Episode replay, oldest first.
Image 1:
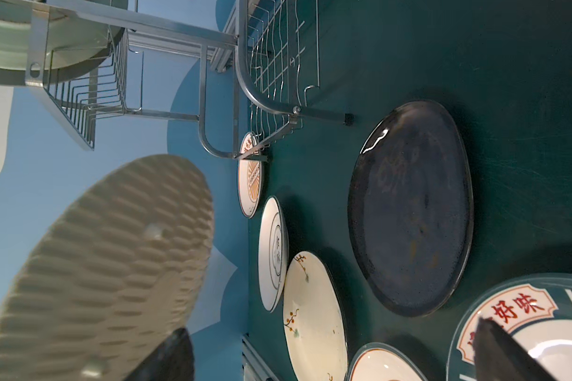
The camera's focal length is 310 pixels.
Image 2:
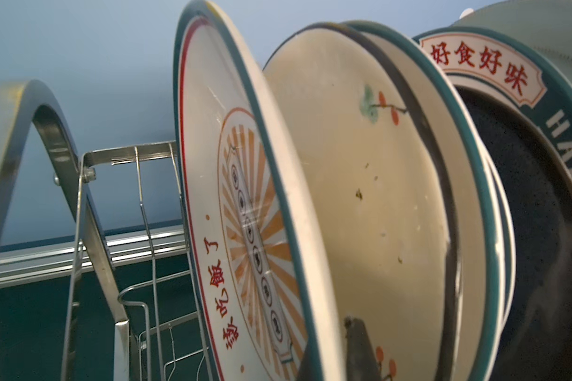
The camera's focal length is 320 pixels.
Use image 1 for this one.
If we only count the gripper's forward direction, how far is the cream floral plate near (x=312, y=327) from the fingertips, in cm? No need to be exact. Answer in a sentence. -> The remaining forward travel before the fingers are even with the cream floral plate near (x=312, y=327) is 26 cm.
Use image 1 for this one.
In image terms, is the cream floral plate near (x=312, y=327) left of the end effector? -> Yes.
